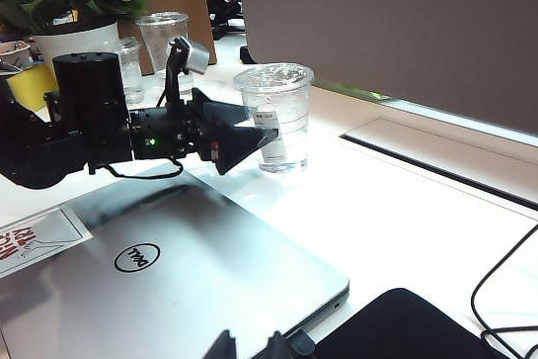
<question>If a waterline drawn on the image rose steadily from its bottom edge, which of the laptop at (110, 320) or the cup would it reach first?</question>
<answer>the laptop</answer>
<question>If this photo were flipped top-to-bottom, would the cup appear to the right or left of the laptop?</question>
<answer>right</answer>
<question>To touch the cup and then the laptop, should the gripper travel to the right or left?</question>
<answer>left</answer>
<question>Would the laptop need a longer hook than the cup to pull it in to the camera?</question>
<answer>no</answer>
